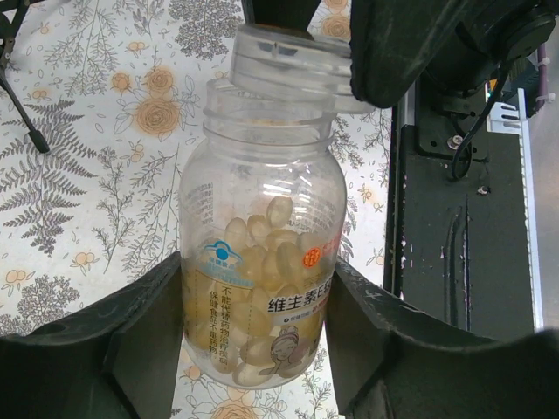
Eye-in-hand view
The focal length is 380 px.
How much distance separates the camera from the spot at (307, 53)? ~8.2 cm
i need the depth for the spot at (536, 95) ~41.0 cm
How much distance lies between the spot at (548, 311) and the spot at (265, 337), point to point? ~34.5 cm
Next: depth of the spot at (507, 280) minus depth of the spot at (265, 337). ~24.0 cm
